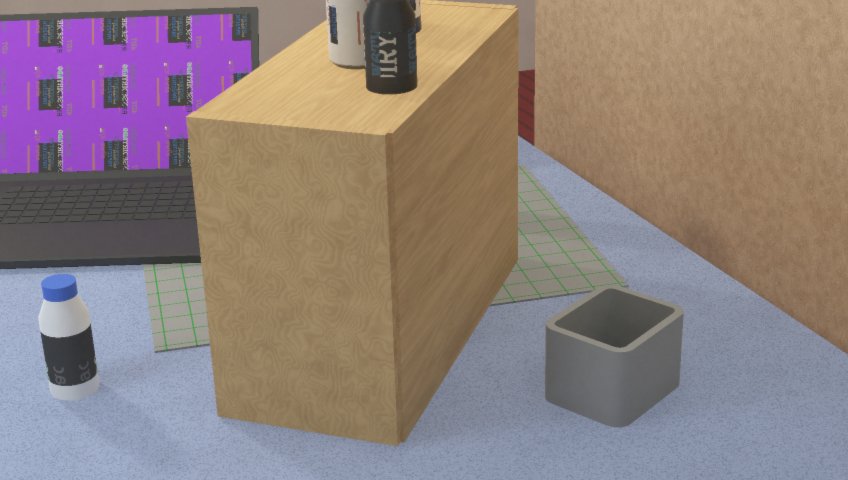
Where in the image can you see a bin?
(606,369)

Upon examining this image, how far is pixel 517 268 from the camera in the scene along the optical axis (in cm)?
144.4

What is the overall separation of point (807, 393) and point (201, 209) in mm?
554

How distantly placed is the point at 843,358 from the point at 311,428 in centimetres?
49.7

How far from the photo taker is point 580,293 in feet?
4.564

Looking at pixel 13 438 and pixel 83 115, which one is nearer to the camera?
pixel 13 438

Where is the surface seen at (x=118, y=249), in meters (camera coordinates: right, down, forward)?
(-0.334, 0.010, 1.486)

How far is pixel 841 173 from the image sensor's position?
59.65 inches

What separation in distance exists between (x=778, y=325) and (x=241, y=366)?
0.525m

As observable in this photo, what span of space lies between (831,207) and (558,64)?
63.3 centimetres

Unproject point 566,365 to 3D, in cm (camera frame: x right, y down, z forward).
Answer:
(12.3, 10.8, 117.3)

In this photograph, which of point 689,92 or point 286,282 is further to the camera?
point 689,92

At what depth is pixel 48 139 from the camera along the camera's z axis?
168.2 cm

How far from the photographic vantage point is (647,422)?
1168 millimetres

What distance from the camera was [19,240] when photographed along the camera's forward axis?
151.4 centimetres

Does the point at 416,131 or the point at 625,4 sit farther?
the point at 625,4

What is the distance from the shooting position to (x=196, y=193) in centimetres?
110.2

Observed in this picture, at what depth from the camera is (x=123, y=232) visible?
5.009ft

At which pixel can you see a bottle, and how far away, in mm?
(67, 340), 1202 mm
